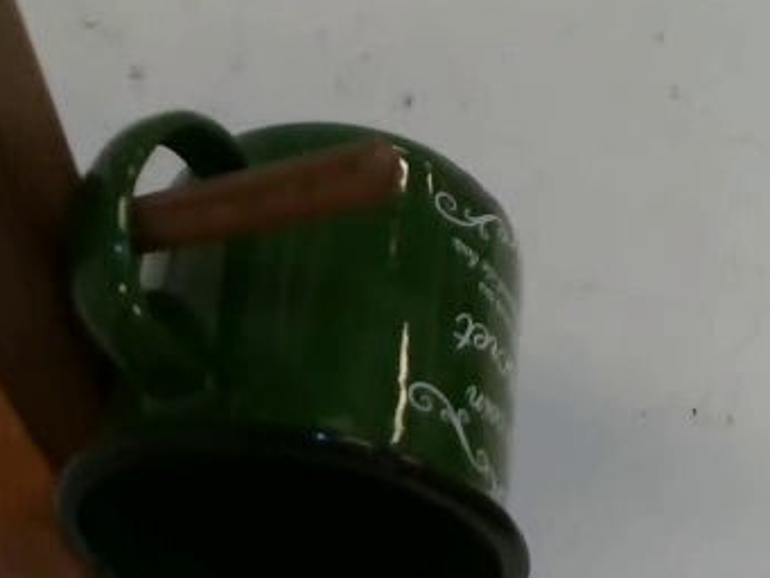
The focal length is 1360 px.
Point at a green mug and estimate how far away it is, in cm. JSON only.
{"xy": [375, 434], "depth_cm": 22.8}
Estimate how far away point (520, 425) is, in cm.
37.6
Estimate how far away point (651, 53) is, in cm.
41.8
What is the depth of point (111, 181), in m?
0.234
